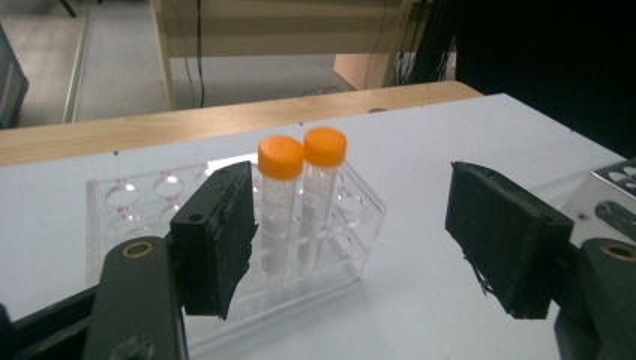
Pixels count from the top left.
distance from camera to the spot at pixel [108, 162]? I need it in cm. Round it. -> The distance from the camera to the spot at pixel [108, 162] is 30 cm.
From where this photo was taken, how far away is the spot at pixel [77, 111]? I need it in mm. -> The range from the camera to the spot at pixel [77, 111] is 1540 mm.
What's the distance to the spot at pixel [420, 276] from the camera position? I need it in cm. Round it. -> Along the camera's viewing axis, the spot at pixel [420, 276] is 25 cm out.
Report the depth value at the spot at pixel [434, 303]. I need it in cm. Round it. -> The spot at pixel [434, 303] lies at roughly 23 cm from the camera.
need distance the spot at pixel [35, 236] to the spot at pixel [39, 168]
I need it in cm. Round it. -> The spot at pixel [39, 168] lies at a distance from the spot at pixel [35, 236] of about 8 cm.
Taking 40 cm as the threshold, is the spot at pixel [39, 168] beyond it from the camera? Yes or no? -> no
